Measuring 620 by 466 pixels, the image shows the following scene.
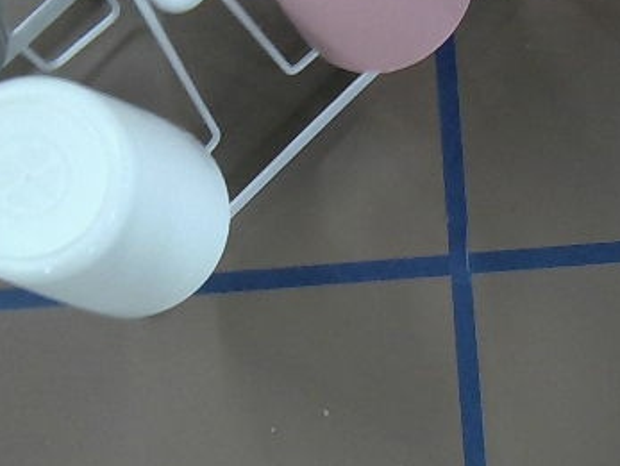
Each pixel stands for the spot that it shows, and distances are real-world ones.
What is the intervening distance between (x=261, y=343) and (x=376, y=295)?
58 millimetres

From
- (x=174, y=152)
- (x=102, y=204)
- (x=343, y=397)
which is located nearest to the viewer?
(x=102, y=204)

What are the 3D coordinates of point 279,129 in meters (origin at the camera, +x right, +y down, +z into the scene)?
(-0.014, -0.049, 0.408)

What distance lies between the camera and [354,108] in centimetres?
40.5

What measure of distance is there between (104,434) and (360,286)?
0.14m

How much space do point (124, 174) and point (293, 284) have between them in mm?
157

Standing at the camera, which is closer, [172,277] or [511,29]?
[172,277]

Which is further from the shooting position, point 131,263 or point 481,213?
point 481,213

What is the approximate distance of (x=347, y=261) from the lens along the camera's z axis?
394 millimetres

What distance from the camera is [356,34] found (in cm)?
30.7

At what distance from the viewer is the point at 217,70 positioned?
41.6cm

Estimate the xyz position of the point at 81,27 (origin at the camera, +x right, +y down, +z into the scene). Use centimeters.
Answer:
(-10.9, -9.8, 42.7)

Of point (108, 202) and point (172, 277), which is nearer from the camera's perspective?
point (108, 202)

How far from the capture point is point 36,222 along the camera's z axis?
0.816 feet

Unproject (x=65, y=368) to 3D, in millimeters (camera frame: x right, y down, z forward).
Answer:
(-114, 64, 403)

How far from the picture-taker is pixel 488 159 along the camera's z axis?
0.39 meters

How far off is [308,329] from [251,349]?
28mm

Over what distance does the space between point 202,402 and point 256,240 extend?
0.263ft

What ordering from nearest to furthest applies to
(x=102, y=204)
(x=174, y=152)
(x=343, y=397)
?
(x=102, y=204) → (x=174, y=152) → (x=343, y=397)

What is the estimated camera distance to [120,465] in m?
0.39

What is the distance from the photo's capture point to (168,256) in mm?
273

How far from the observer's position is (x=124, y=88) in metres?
0.42

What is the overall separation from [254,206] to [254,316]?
0.05 metres
